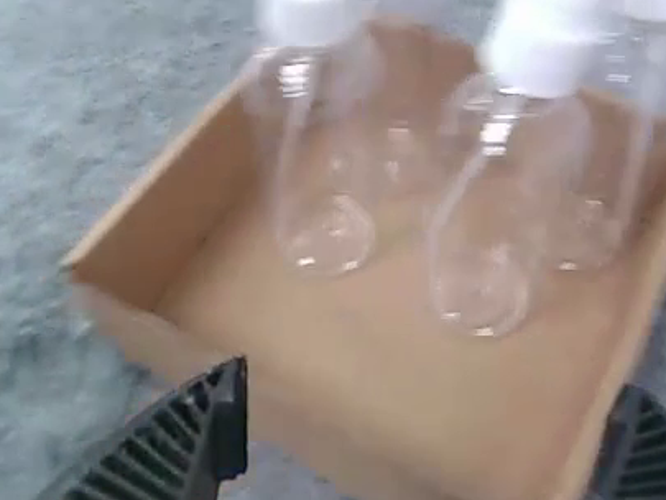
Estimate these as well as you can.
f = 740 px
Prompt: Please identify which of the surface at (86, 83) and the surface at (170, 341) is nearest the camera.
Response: surface at (170, 341)

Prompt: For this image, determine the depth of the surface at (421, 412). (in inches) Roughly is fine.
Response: 10

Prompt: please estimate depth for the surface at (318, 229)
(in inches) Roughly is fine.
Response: 11

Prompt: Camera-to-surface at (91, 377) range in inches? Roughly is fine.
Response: 10

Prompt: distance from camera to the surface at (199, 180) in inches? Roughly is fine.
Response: 11

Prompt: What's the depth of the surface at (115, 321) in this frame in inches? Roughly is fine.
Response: 10

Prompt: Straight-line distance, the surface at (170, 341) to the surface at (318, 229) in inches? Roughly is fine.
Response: 3

